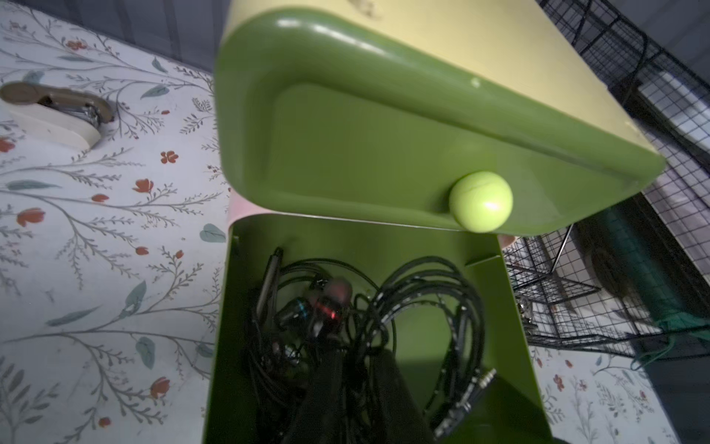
| the stapler position wrt fingertips | left: 259 mm, then up: 68 mm, then forward: 172 mm |
| the pale green knob position wrt fingertips | right: 50 mm, then up: 52 mm, then forward: 30 mm |
